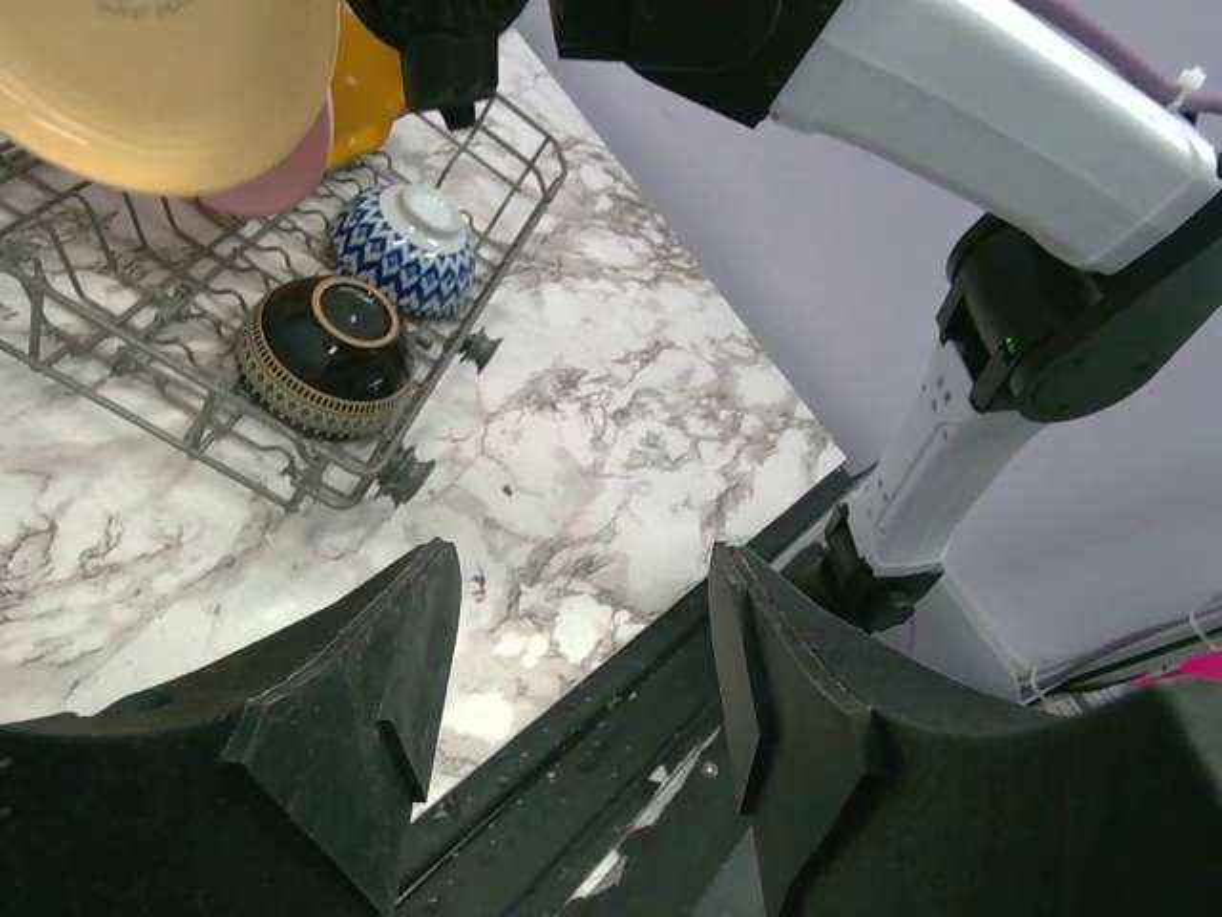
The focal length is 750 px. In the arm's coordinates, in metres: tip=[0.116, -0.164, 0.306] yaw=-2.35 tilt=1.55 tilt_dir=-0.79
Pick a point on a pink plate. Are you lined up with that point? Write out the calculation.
Pink plate: pixel (287, 182)
Spot straight below the gripper: (242, 846)
Error right in the image ≈ -0.100 m, ignoring height (the point only appears right of the landing spot because of the viewpoint)
Error up in the image ≈ 0.366 m
Image right, in the arm's axes = (cos(yaw), sin(yaw)) = (cos(-2.35), sin(-2.35)) = (-0.703, -0.711)
Image up, in the arm's axes = (-sin(yaw), cos(yaw)) = (0.711, -0.703)
Move = error right × image right + error up × image up = -0.100 × (-0.703, -0.711) + 0.366 × (0.711, -0.703) = (0.331, -0.186) m
New position = tip + move = (0.116, -0.164) + (0.331, -0.186) = (0.447, -0.350) m
Length of the move = √(0.331² + (-0.186)²) = 0.380 m
Lined up (within 0.02 m)? 0.380 ≥ 0.02, so no
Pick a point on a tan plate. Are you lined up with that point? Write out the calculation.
Tan plate: pixel (155, 96)
Spot straight below the gripper: (242, 846)
Error right in the image ≈ -0.162 m
Error up in the image ≈ 0.292 m
Image right, in the arm's axes = (cos(yaw), sin(yaw)) = (cos(-2.35), sin(-2.35)) = (-0.703, -0.711)
Image up, in the arm's axes = (-sin(yaw), cos(yaw)) = (0.711, -0.703)
Move = error right × image right + error up × image up = -0.162 × (-0.703, -0.711) + 0.292 × (0.711, -0.703) = (0.321, -0.090) m
New position = tip + move = (0.116, -0.164) + (0.321, -0.090) = (0.437, -0.254) m
Length of the move = √(0.321² + (-0.090)²) = 0.333 m
Lined up (within 0.02 m)? 0.333 ≥ 0.02, so no
